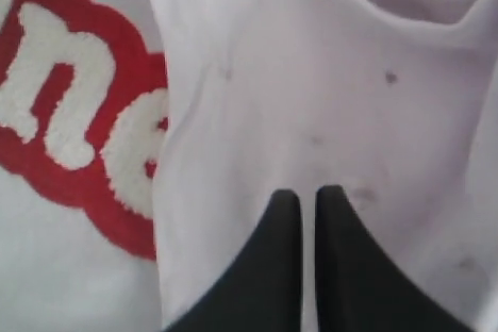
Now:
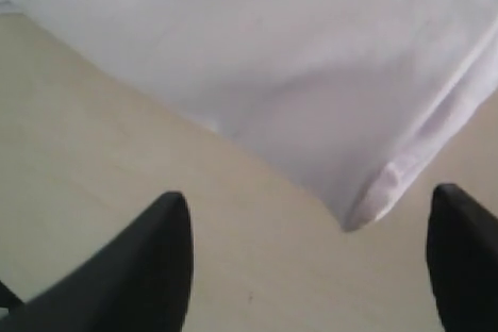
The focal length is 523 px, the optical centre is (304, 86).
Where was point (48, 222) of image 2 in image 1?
out of view
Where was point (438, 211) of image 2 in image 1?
on the gripper
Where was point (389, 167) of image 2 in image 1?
out of view
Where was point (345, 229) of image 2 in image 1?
out of view
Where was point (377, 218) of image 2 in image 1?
out of view
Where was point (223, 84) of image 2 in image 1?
out of view
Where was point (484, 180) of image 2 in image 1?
out of view
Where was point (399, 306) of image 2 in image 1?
out of view
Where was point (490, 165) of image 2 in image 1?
out of view
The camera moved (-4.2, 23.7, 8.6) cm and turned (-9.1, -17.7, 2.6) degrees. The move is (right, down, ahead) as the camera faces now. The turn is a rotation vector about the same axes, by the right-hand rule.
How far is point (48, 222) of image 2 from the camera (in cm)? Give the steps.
In image 1: out of view, so can't triangulate
Estimated depth: about 25.0 cm
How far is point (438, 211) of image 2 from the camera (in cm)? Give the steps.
In image 1: it moves with the camera, so can't triangulate
Estimated depth: about 10.6 cm
